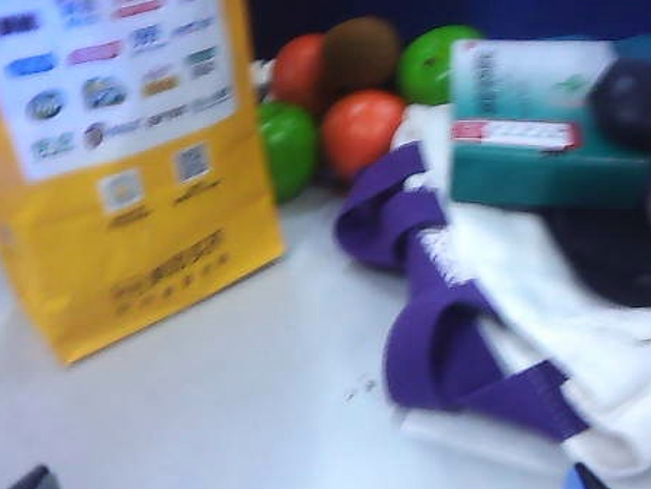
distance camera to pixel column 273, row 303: 16.6 in
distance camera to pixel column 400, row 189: 16.3 in
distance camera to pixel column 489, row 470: 11.6 in
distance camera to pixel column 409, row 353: 12.0 in
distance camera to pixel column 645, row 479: 10.9 in
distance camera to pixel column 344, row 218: 17.0 in
